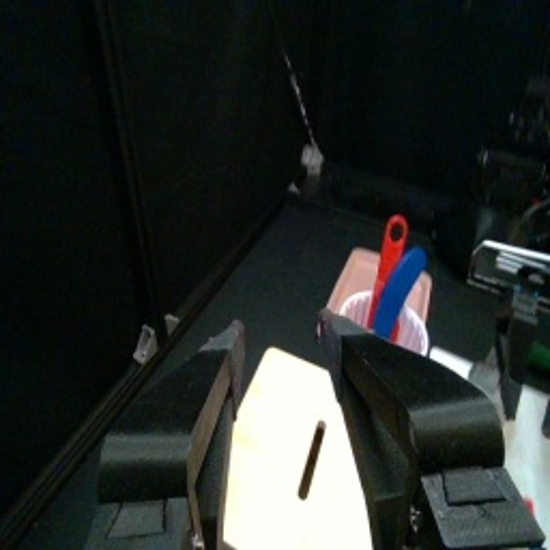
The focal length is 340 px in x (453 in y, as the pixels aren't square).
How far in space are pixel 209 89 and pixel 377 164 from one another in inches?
21.79

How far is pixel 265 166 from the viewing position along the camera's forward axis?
0.752 m

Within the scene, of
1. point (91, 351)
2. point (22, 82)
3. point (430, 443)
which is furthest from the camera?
point (91, 351)

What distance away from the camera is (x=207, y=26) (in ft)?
1.641

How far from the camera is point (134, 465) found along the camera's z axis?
64mm

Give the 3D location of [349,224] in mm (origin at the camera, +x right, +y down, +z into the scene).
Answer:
(164, -85, 742)

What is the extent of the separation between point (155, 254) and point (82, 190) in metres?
0.146

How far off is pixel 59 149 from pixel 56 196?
0.037 metres

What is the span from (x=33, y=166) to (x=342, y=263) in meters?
0.514

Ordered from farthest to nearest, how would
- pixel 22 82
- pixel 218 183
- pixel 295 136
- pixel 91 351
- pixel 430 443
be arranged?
pixel 295 136
pixel 218 183
pixel 91 351
pixel 22 82
pixel 430 443

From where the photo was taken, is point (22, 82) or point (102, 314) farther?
point (102, 314)

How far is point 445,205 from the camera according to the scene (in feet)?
2.762

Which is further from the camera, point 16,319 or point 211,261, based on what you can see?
point 211,261

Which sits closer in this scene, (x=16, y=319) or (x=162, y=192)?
(x=16, y=319)

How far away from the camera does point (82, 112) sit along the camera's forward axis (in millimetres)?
358

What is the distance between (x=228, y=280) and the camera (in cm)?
67.2

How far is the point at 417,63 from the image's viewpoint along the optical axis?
2.556 feet

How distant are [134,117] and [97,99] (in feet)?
0.176

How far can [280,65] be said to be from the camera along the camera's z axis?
0.716m

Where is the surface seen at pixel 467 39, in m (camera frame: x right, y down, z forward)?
(0.415, -0.382, 0.716)

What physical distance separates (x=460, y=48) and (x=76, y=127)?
2.518 ft

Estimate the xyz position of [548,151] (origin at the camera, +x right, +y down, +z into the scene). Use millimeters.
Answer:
(572, -195, 693)

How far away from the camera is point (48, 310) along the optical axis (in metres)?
0.369
